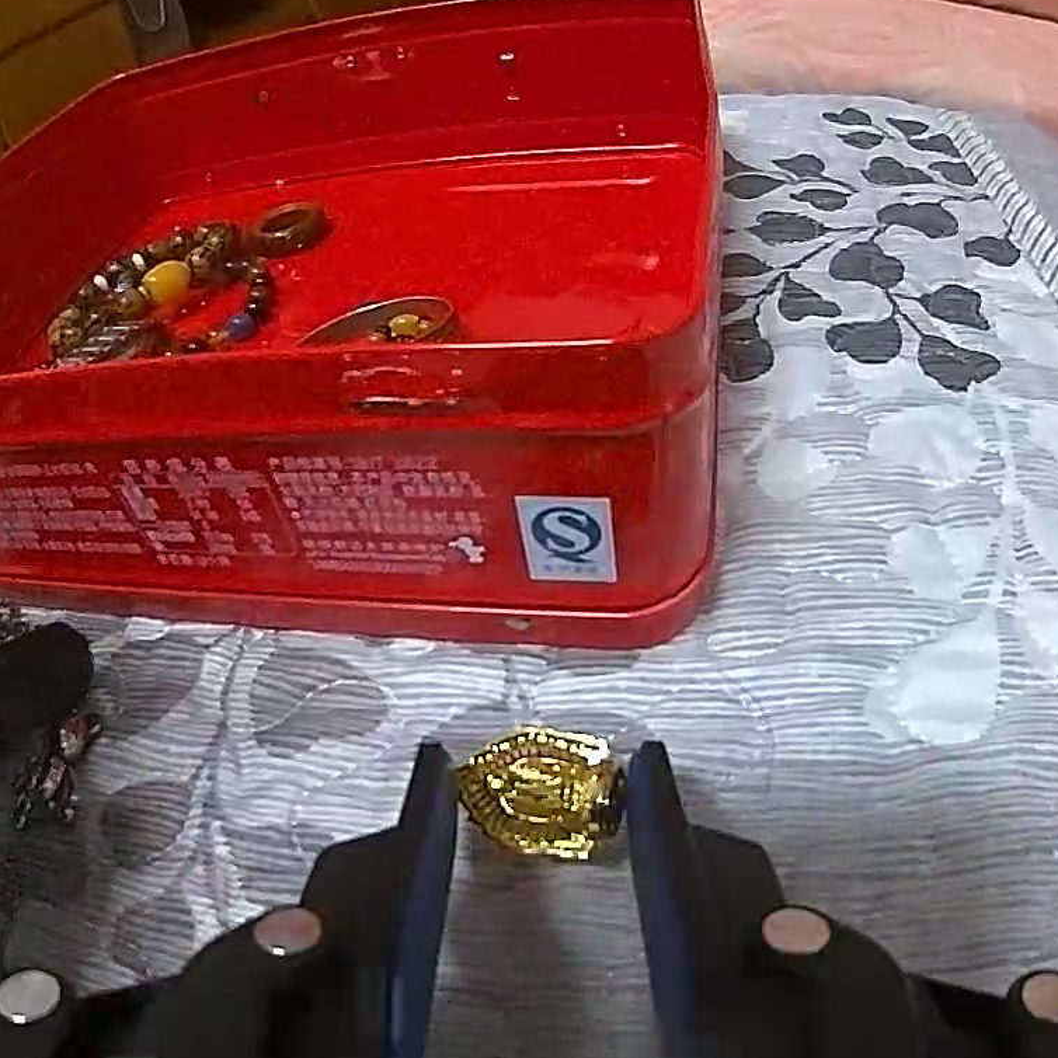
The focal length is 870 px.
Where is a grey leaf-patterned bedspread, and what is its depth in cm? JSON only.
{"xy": [1032, 671], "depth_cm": 14.0}
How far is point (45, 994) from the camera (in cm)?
6.2
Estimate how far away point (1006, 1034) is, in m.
0.061
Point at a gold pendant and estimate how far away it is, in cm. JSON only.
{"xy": [540, 792], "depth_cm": 11.9}
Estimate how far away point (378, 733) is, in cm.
15.2
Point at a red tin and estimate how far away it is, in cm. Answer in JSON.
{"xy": [518, 157], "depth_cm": 30.6}
